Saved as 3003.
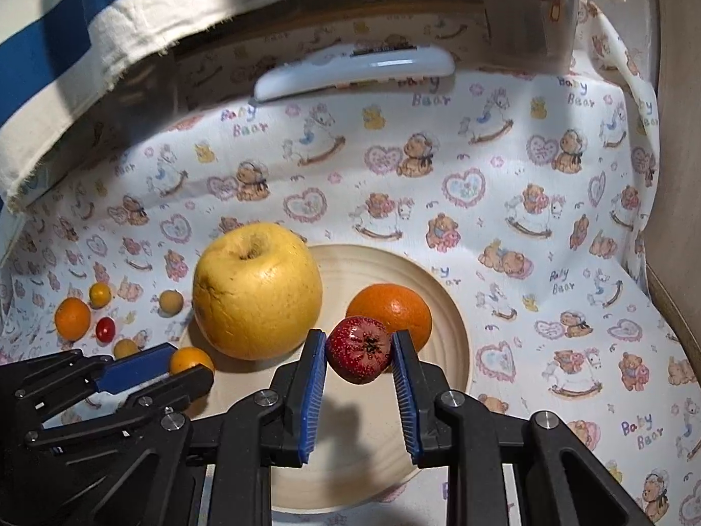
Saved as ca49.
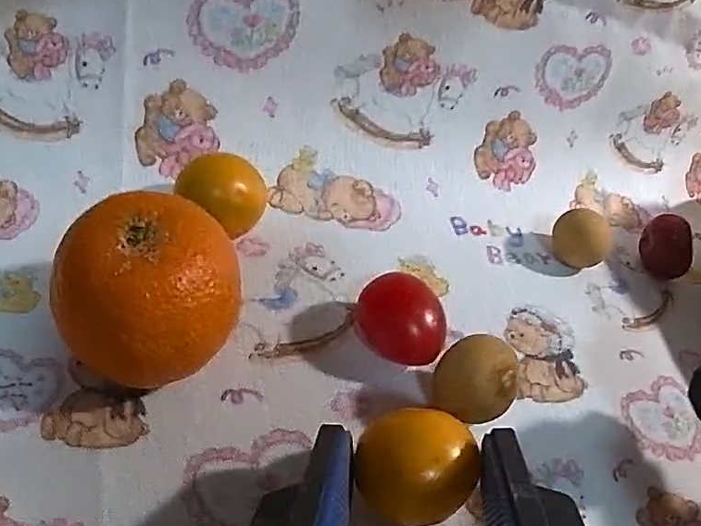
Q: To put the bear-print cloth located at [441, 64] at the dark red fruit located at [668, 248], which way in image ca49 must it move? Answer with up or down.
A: Down
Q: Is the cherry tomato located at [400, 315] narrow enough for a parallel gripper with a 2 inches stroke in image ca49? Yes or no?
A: Yes
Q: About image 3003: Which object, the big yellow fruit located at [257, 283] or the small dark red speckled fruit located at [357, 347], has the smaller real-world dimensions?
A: The small dark red speckled fruit
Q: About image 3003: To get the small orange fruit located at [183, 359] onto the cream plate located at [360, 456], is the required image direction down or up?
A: Down
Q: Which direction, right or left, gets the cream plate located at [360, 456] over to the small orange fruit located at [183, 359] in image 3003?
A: Left
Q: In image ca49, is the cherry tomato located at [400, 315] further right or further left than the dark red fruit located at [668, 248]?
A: Left
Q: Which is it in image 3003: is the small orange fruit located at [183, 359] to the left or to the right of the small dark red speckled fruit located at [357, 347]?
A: Left
